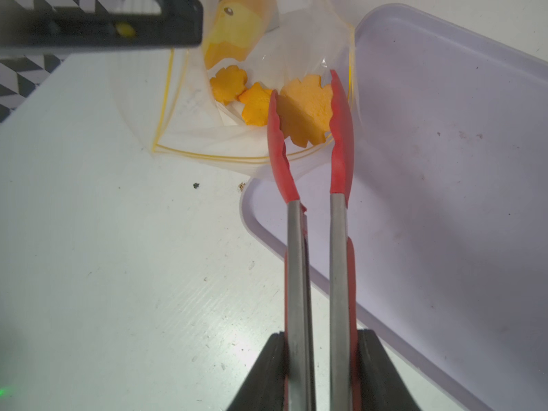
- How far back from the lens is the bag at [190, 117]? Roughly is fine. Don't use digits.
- Twenty-eight centimetres.
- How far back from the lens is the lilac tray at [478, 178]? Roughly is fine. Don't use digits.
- Eighteen centimetres.
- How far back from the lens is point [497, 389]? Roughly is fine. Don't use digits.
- Fourteen centimetres.
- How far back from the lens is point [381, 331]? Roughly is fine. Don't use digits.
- Eighteen centimetres.
